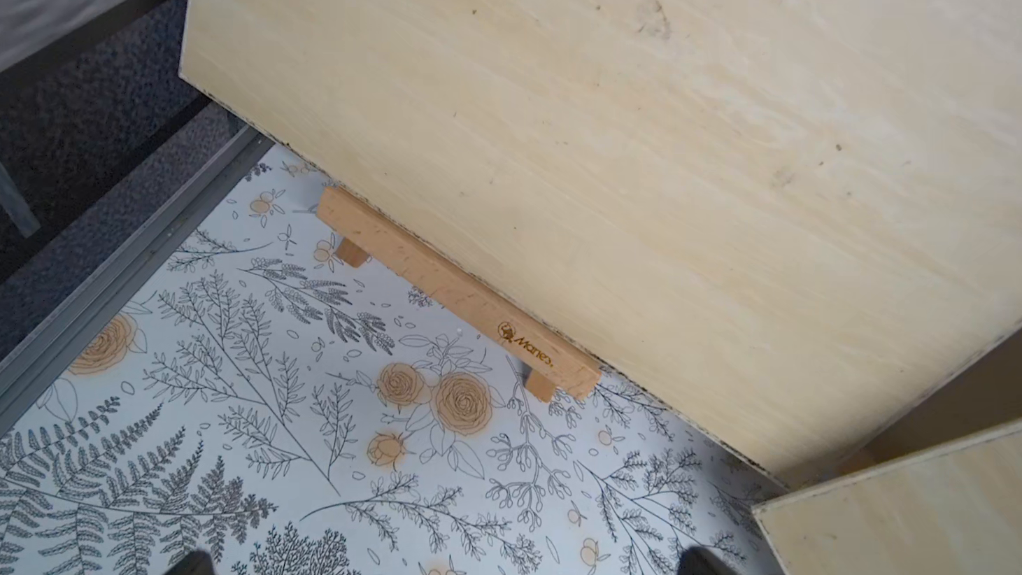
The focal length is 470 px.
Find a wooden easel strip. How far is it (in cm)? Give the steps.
Position in the image: (567, 366)
Endpoints: (321, 199), (594, 385)
Size in pixels = √((594 - 321)² + (385 - 199)²) = 330 px
Actual size ≈ 18.9 cm
Depth = focal length × actual size / size in pixels = 470 × 18.9 / 330 = 26.9 cm
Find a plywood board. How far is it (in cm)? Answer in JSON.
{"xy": [735, 115], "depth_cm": 21.0}
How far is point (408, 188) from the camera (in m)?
0.28
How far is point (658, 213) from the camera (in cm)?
23.5
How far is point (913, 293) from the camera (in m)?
0.21
